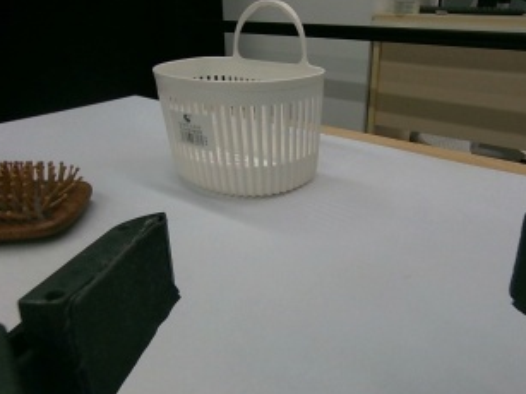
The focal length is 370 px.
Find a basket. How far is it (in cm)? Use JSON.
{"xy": [240, 105], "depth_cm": 28.5}
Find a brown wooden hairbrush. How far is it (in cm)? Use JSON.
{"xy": [14, 201], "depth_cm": 26.0}
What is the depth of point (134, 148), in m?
0.441
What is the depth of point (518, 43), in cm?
93.1
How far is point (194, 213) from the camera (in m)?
0.306
